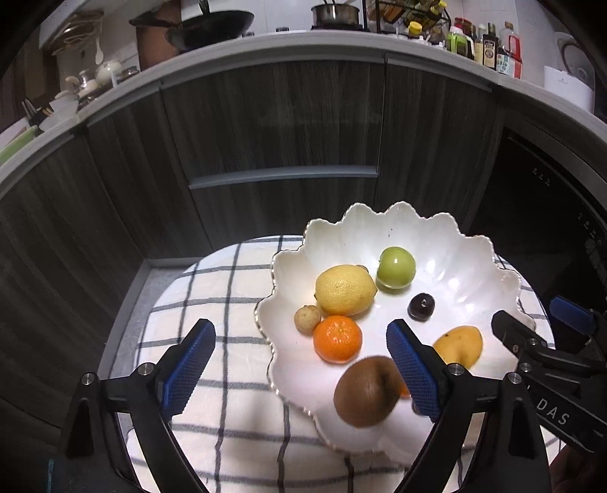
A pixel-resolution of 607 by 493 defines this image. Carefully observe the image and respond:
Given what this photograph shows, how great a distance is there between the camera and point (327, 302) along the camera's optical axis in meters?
0.217

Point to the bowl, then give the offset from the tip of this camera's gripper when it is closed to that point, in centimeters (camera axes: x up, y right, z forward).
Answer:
(466, 258), offset (3.4, 21.0, 11.1)

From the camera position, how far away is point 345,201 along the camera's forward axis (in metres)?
0.706

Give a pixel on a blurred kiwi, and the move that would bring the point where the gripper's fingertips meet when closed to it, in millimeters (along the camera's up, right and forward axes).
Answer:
(366, 392), offset (-57, 44, 4)

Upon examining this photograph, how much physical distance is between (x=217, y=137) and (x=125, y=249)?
0.632 metres

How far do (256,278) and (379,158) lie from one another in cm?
51.6

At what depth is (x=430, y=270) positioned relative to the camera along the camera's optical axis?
0.889 feet

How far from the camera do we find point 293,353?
0.197 m

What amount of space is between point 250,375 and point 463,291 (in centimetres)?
26.8

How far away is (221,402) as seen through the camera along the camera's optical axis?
0.626 ft

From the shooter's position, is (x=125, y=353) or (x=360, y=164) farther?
(x=125, y=353)

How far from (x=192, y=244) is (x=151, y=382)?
0.887m

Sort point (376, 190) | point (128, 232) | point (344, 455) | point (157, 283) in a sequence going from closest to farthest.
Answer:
point (344, 455) → point (376, 190) → point (128, 232) → point (157, 283)

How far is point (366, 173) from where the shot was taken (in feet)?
2.068

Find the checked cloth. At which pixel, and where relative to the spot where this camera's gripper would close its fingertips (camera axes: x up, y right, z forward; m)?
(227,296), offset (-0.015, -0.093, 0.154)

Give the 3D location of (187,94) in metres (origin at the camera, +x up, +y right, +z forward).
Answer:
(0.433, -0.299, 0.452)

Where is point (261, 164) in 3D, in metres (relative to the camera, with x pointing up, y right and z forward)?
(0.269, -0.113, 0.626)

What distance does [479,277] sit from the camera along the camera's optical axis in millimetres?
226

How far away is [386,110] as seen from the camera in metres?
0.491

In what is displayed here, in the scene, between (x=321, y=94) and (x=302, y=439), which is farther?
(x=321, y=94)
